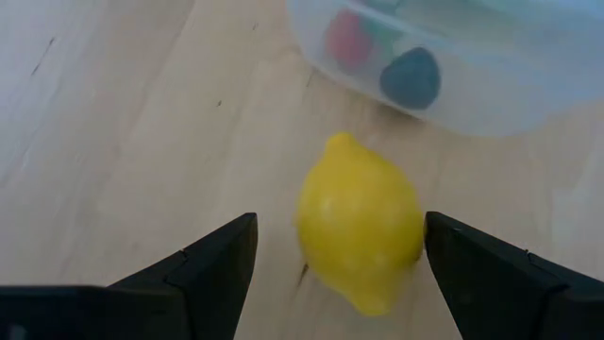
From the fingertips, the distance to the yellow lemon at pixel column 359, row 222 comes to 19 millimetres.
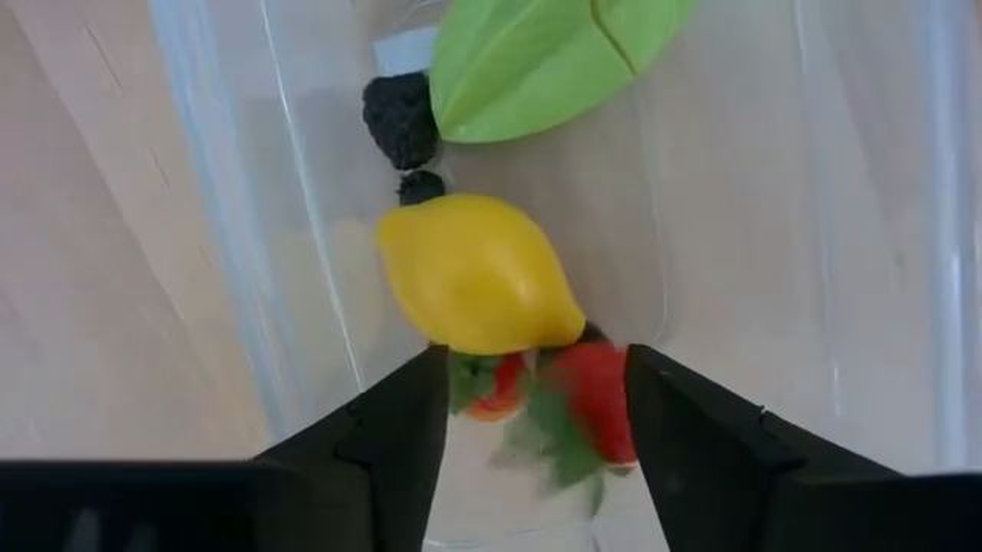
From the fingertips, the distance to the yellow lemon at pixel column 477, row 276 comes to 27 millimetres.
